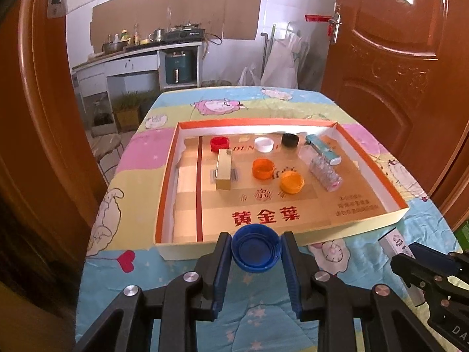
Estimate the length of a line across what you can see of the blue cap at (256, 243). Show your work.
Actual size ≈ 3.0 cm
Endpoints: (256, 223), (256, 272)
Size in pixels = 272 - 223 = 49 px
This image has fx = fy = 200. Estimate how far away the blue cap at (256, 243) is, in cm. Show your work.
Distance = focal length × actual size / size in pixels = 200 × 3.0 / 49 = 12.2 cm
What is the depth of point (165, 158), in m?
0.287
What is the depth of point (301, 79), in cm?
152.2
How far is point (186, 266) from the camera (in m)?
0.173
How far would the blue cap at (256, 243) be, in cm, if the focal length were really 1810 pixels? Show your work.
Distance = focal length × actual size / size in pixels = 1810 × 3.0 / 49 = 110.8 cm
